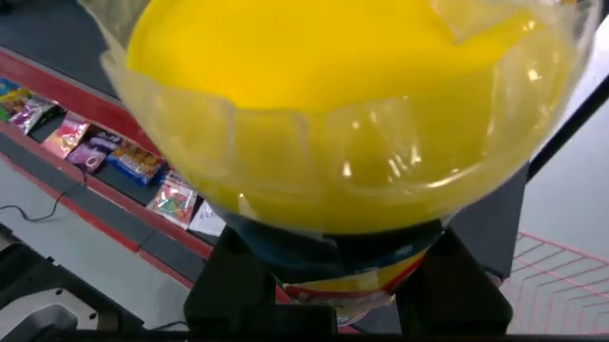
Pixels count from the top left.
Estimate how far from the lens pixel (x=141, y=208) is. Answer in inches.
30.5
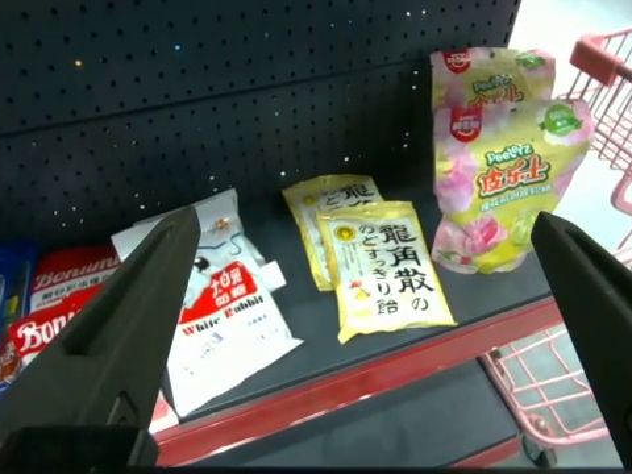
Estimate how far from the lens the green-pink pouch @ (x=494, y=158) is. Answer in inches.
17.7
